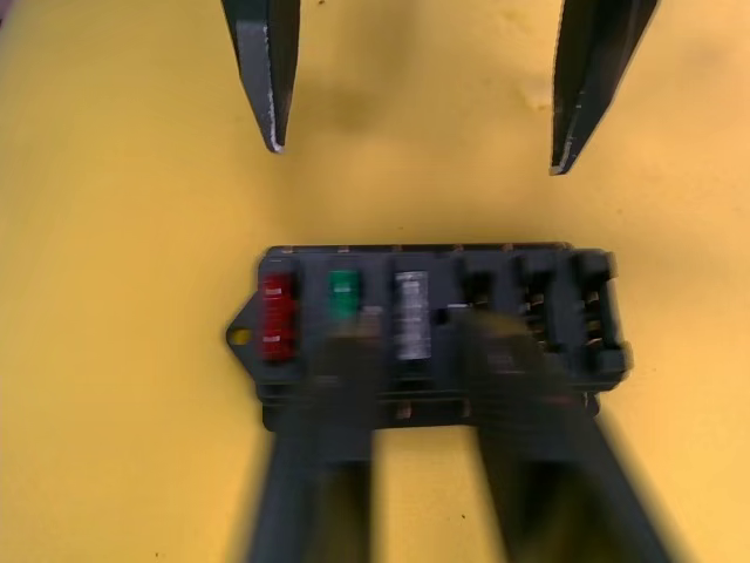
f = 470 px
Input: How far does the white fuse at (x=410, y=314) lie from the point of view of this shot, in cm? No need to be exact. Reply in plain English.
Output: The estimated depth of the white fuse at (x=410, y=314) from the camera is 11 cm.
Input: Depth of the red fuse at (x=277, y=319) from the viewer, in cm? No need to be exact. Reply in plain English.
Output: The red fuse at (x=277, y=319) is at a depth of 11 cm.
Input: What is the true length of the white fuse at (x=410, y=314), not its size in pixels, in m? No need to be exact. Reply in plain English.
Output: Tip to tip, the white fuse at (x=410, y=314) measures about 0.02 m.
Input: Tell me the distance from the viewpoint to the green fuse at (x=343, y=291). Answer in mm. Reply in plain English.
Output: The green fuse at (x=343, y=291) is at a depth of 110 mm.
